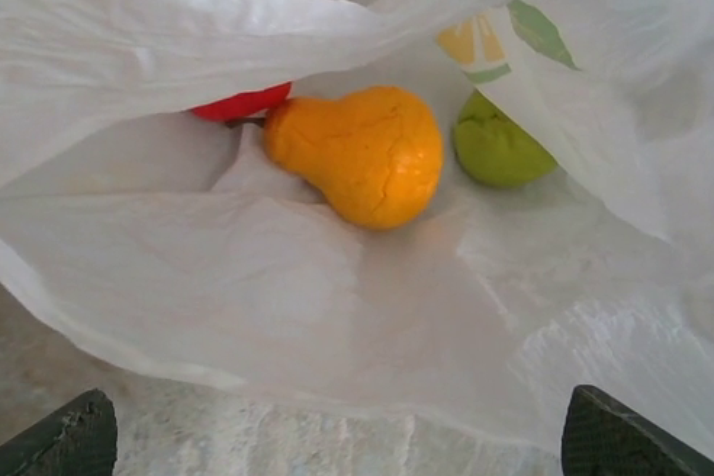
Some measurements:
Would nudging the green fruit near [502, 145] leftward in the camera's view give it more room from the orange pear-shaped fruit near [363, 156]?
No.
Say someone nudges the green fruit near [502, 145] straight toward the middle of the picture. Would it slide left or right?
Left.
